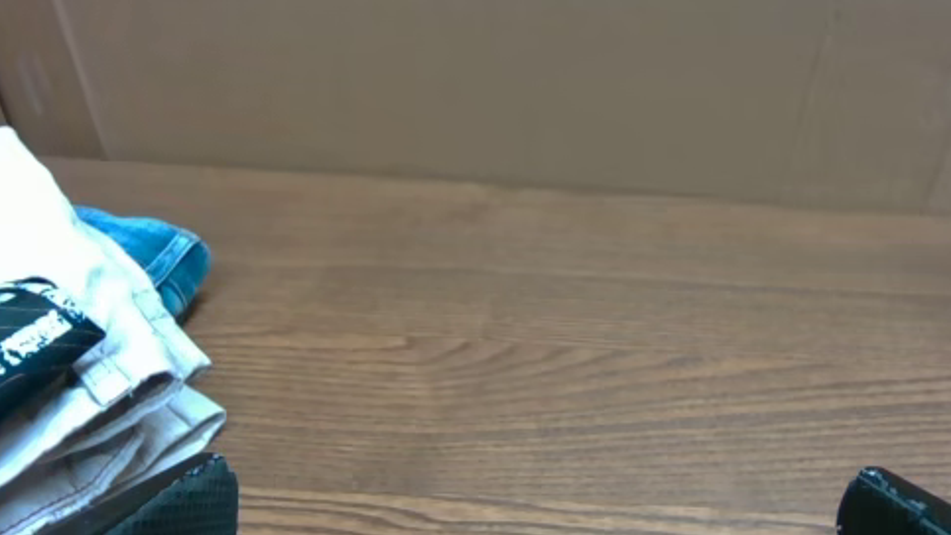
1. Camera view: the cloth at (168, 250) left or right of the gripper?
left
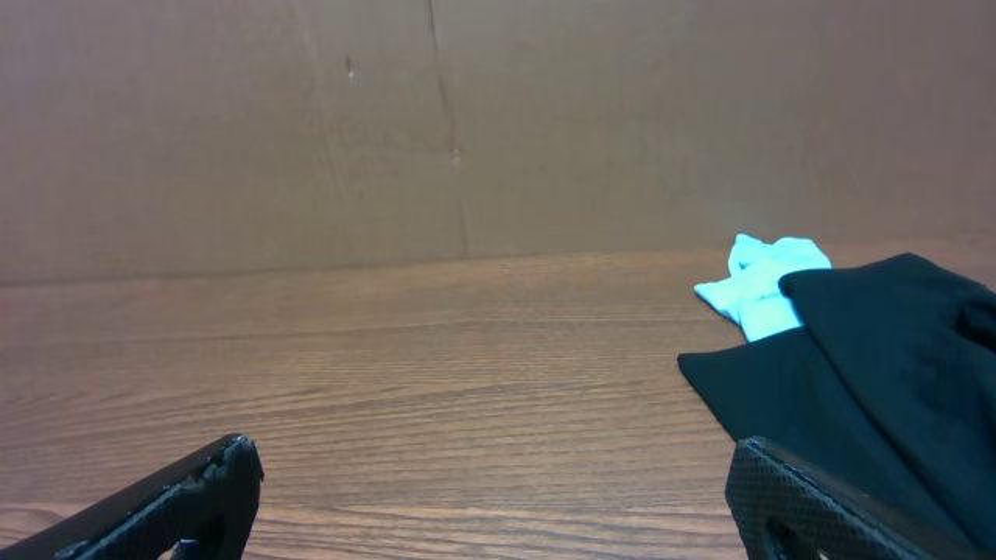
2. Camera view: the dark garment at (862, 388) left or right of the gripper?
right
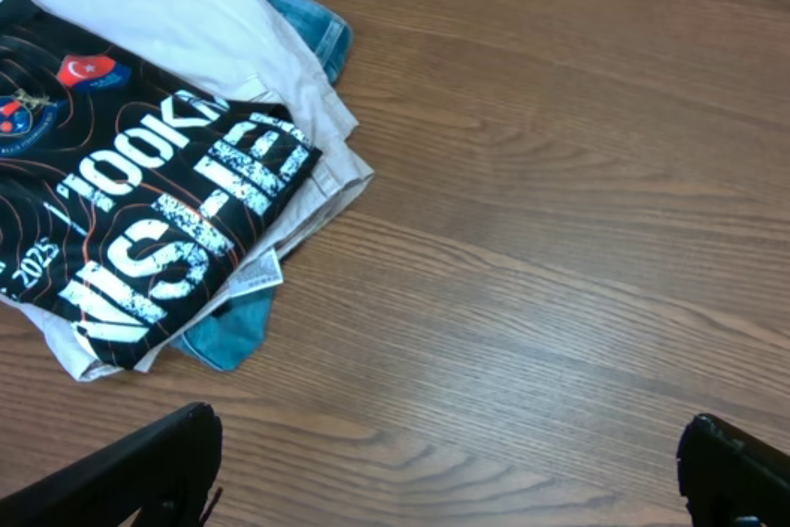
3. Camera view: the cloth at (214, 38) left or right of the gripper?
left
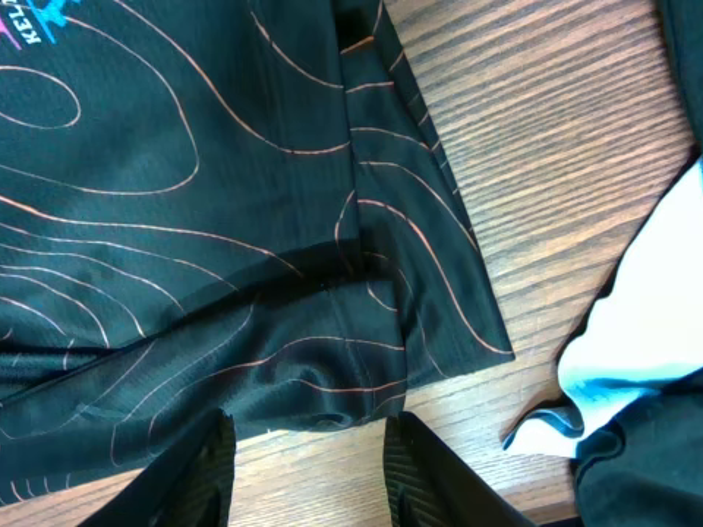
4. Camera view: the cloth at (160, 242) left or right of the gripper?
left
